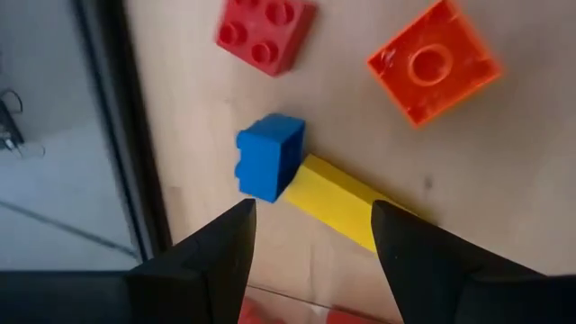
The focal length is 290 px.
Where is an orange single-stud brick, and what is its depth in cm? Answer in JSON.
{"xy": [435, 61], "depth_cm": 9.6}
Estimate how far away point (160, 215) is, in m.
0.213
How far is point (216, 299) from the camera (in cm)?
6.1
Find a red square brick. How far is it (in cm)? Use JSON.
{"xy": [265, 32], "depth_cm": 11.5}
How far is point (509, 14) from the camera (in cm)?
9.9
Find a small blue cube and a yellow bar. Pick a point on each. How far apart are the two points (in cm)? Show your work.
Small blue cube: at (268, 168), depth ≈ 12.4 cm
Yellow bar: at (342, 202), depth ≈ 13.7 cm
Offset across the image ≈ 3.7 cm
Depth offset = 13.7 − 12.4 = 1.3 cm
Straight-line distance = √(offset across the image² + depth offset²) = √(3.7² + 1.3²) = 3.9 cm
